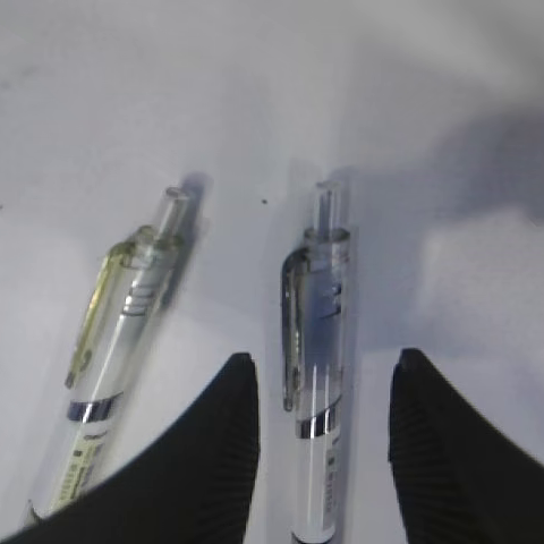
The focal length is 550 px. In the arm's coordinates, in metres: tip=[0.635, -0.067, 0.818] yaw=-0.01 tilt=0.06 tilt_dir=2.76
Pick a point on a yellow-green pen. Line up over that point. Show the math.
Yellow-green pen: pixel (124, 329)
Spot straight below the gripper: (321, 340)
Error right in the image ≈ -0.046 m
Error up in the image ≈ 0.003 m
Image right, in the arm's axes = (cos(yaw), sin(yaw)) = (cos(-0.01), sin(-0.01)) = (1.000, -0.010)
Image up, in the arm's axes = (-sin(yaw), cos(yaw)) = (0.010, 1.000)
Move = error right × image right + error up × image up = -0.046 × (1.000, -0.010) + 0.003 × (0.010, 1.000) = (-0.046, 0.003) m
New position = tip + move = (0.635, -0.067) + (-0.046, 0.003) = (0.589, -0.064) m
Length of the move = √((-0.046)² + 0.003²) = 0.046 m
Already lined up (within 0.02 m)? 0.046 ≥ 0.02, so no
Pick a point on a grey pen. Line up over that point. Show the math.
Grey pen: pixel (320, 305)
Spot straight below the gripper: (321, 340)
Error right in the image ≈ 0.000 m
Error up in the image ≈ 0.009 m
Image right, in the arm's axes = (cos(yaw), sin(yaw)) = (cos(-0.01), sin(-0.01)) = (1.000, -0.010)
Image up, in the arm's axes = (-sin(yaw), cos(yaw)) = (0.010, 1.000)
Move = error right × image right + error up × image up = 0.000 × (1.000, -0.010) + 0.009 × (0.010, 1.000) = (0.000, 0.009) m
New position = tip + move = (0.635, -0.067) + (0.000, 0.009) = (0.635, -0.058) m
Length of the move = √(0.000² + 0.009²) = 0.009 m
Already lined up (within 0.02 m)? 0.009 < 0.02, so yes
